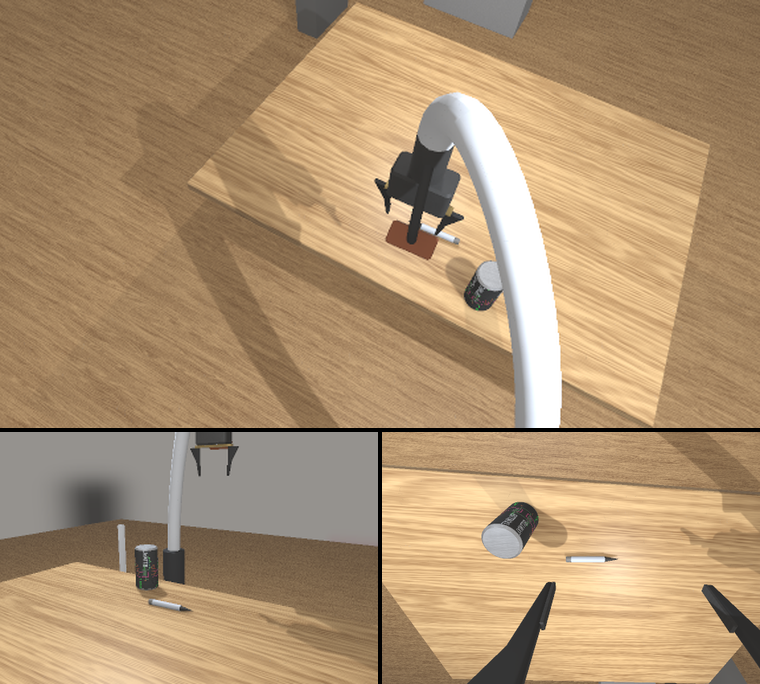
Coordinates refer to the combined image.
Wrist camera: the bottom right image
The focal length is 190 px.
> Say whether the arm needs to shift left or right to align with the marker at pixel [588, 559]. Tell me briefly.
Left, as far as I can tell.
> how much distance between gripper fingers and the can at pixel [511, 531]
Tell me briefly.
25.6 centimetres.
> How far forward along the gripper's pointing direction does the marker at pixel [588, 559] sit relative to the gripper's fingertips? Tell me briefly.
Roughly 30.8 centimetres ahead of the tips.
